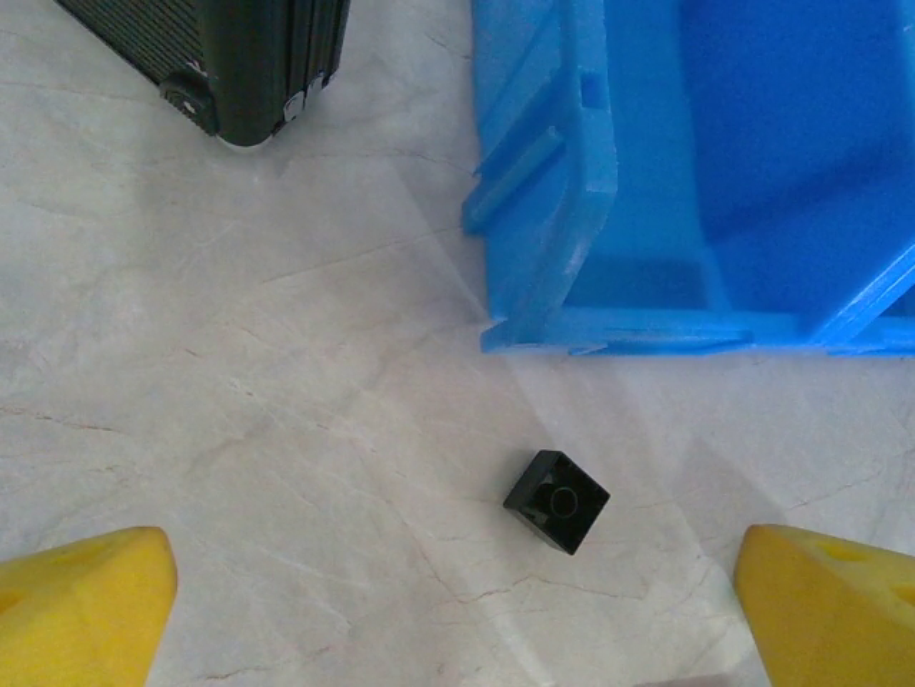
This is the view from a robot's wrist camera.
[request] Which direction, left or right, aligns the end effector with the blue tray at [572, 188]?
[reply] right
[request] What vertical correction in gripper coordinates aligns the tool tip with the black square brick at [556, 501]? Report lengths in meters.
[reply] down: 0.092 meters
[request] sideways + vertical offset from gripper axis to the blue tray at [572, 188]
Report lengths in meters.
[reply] right: 0.035 meters and up: 0.042 meters
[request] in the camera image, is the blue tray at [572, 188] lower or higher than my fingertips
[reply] higher
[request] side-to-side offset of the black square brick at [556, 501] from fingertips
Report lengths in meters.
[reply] right: 0.045 meters
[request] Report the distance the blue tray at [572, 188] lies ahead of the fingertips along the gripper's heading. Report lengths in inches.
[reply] 3.9 inches
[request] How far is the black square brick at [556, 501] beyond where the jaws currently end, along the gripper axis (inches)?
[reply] 4.6 inches
